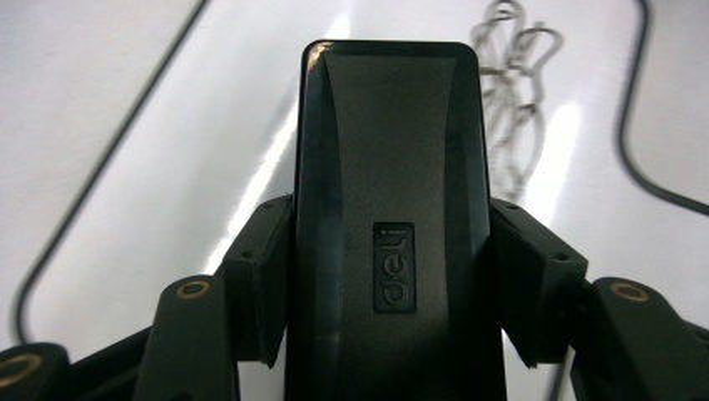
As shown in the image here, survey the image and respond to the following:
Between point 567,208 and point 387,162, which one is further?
point 567,208

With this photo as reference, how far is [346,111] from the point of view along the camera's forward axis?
0.086 m

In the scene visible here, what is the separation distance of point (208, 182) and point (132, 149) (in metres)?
0.031

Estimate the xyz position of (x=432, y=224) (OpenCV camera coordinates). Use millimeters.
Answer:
(17, 5, 79)

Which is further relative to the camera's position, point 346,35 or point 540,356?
point 346,35

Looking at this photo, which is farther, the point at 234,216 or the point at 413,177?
the point at 234,216

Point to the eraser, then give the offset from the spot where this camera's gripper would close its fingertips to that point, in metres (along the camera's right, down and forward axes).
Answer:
[388, 226], offset (-0.002, -0.002, -0.035)

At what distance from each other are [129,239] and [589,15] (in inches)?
7.28

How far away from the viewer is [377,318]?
0.074 meters

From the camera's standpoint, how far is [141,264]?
0.117 meters

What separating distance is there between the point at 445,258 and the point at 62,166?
0.136 metres

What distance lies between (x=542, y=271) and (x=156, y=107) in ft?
0.436

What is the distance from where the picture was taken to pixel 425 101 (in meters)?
0.087

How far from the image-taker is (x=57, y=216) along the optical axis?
124 mm

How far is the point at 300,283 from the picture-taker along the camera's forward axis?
7.5 centimetres

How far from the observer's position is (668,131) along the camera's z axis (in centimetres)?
12.8

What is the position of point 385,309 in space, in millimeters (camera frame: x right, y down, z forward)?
(6, 22, 75)

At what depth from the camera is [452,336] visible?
0.074 metres
